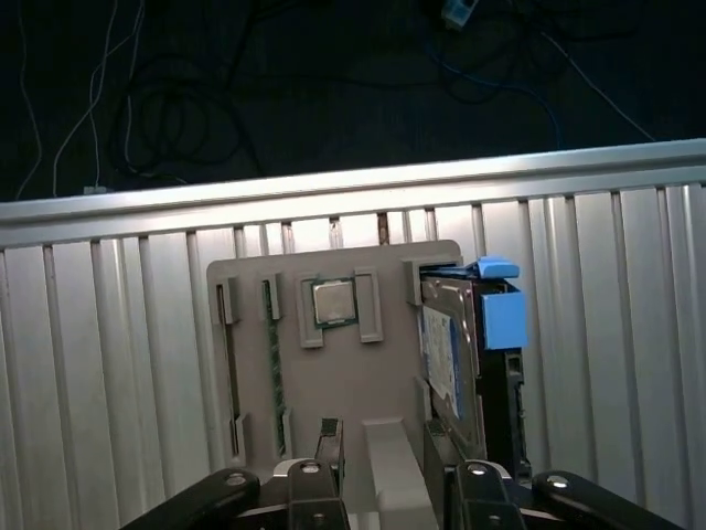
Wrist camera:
width of the square processor chip?
a. 0.03 metres
b. 0.02 metres
a. 0.03 metres
For this image, determine the depth of the square processor chip.
a. 0.35 metres
b. 0.13 metres
c. 0.21 metres
a. 0.35 metres
What's the camera's distance to the grey parts tray?
a. 0.18 metres
b. 0.35 metres
c. 0.70 metres
d. 1.40 metres
b. 0.35 metres
The ribbed metal table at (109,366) is how far from the camera?
a. 0.36 metres
b. 3.50 metres
c. 1.64 metres
d. 0.77 metres
a. 0.36 metres
